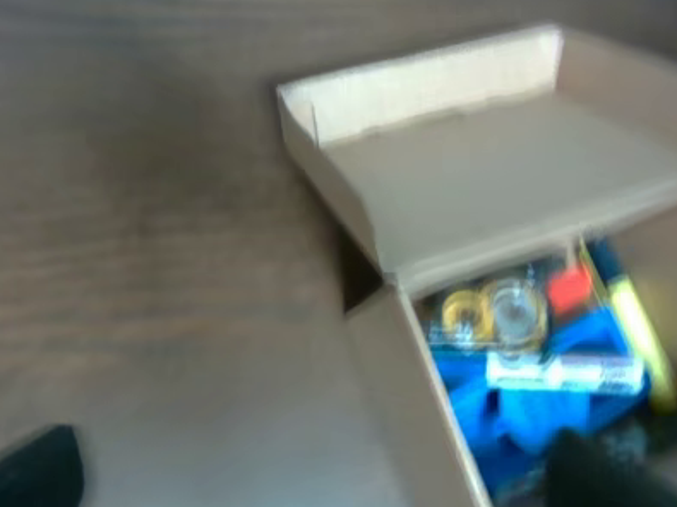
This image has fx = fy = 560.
Test item: indicate whether the yellow highlighter is located left or right of the gripper.
right

how far is the yellow highlighter in front of gripper along the direction its pointing
9.0 in

